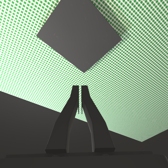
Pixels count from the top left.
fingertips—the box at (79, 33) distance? 238 mm
